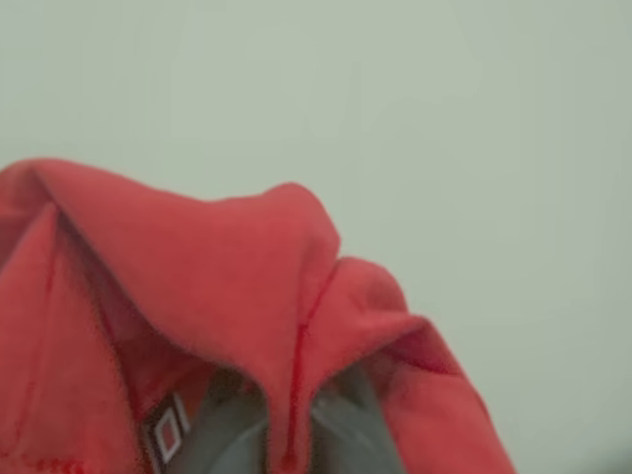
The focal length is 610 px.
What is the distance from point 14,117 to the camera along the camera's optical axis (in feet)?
1.484

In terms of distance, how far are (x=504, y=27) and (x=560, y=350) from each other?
32.8 centimetres

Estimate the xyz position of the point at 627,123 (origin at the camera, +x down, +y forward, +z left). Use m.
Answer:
(-0.108, 0.606, -0.301)

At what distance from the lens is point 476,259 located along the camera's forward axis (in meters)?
0.591

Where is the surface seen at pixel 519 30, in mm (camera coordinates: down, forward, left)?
(-179, 555, -179)

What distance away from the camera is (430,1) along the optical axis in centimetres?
52.7

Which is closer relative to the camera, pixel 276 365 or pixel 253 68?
pixel 276 365

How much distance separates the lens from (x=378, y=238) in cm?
55.8

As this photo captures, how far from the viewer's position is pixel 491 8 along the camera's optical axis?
543 millimetres

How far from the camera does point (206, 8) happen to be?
0.478m

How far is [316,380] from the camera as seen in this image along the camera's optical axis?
9.0cm

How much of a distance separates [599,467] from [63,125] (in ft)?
2.192

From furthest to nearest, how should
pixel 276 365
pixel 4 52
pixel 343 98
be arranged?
1. pixel 343 98
2. pixel 4 52
3. pixel 276 365

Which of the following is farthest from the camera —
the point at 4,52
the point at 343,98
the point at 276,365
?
the point at 343,98

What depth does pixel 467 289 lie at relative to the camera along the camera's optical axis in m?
0.595

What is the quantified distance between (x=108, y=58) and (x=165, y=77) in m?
0.044

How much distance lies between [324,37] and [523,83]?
0.190 m

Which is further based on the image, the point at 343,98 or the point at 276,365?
the point at 343,98

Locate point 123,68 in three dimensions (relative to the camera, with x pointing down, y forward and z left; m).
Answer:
(-0.128, 0.469, 0.146)

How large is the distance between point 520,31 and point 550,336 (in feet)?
0.990

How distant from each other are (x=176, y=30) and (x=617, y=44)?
0.401 m

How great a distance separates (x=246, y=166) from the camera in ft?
1.679
